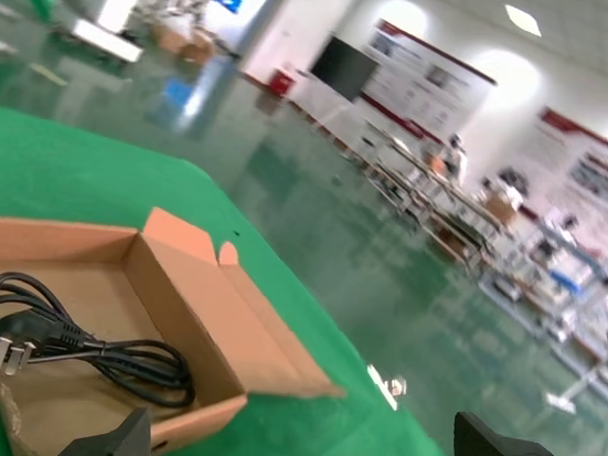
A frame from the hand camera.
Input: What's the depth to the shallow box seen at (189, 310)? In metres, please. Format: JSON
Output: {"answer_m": 0.450}
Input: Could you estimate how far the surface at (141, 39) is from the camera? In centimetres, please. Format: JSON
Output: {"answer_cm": 466.1}
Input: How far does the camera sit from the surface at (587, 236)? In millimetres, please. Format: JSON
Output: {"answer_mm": 4663}
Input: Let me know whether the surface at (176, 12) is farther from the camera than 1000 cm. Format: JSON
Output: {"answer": false}
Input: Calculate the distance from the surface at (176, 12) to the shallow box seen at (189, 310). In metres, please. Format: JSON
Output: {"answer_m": 5.023}
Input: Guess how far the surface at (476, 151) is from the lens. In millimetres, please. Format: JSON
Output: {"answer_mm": 5317}
